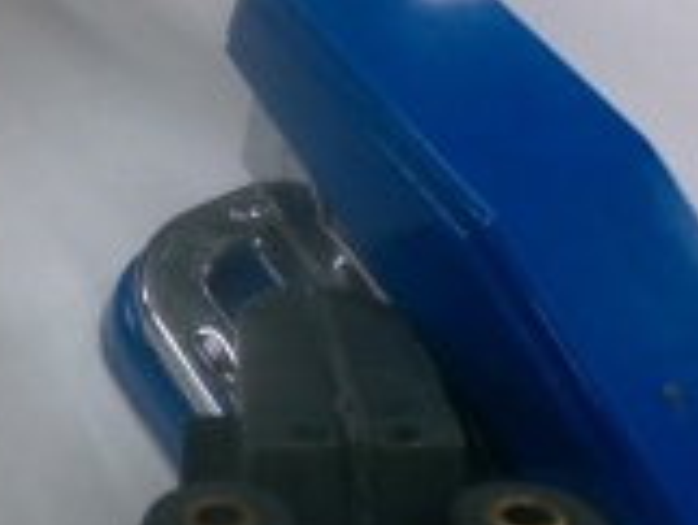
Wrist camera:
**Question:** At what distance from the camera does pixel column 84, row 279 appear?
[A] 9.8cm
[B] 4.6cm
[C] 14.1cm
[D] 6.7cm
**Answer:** [C] 14.1cm

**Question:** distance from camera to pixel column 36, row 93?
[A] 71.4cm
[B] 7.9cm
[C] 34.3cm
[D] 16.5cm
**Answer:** [D] 16.5cm

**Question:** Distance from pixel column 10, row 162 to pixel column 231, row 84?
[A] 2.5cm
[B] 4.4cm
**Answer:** [B] 4.4cm

